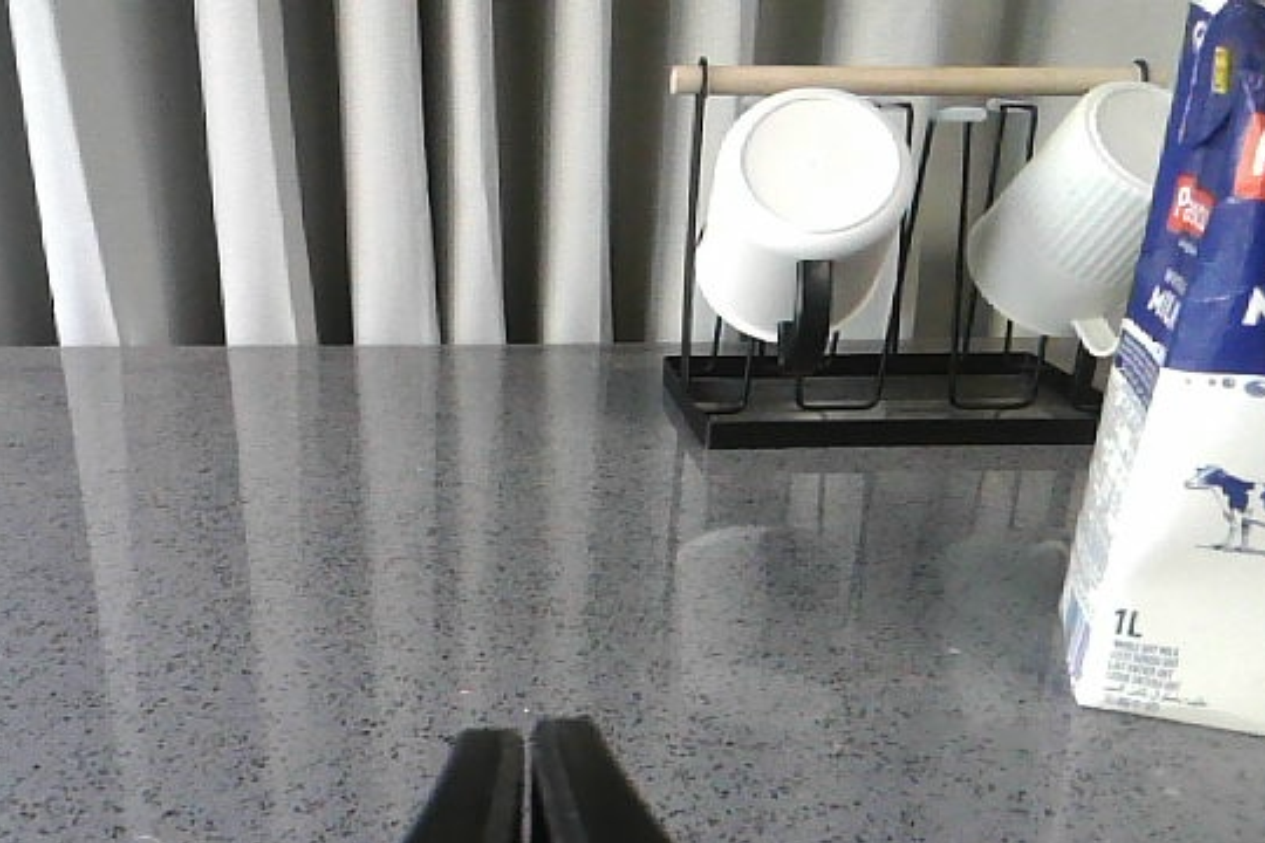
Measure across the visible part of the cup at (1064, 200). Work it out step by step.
Real size ≈ 11.5 cm
Edge pixels: (1032, 331), (1092, 90)
Size in the image = √((1092 - 1032)² + (331 - 90)²) = 248 px
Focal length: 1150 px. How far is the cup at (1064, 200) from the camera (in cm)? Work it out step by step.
Distance from the camera = focal length · real size / size in the image = 1150 · 11.5 / 248 = 53.3 cm
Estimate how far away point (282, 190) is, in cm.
73.6
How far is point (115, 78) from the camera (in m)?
0.710
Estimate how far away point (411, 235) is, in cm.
75.4
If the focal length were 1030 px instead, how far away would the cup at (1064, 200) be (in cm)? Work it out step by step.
Distance from the camera = focal length · real size / size in the image = 1030 · 11.5 / 248 = 47.8 cm
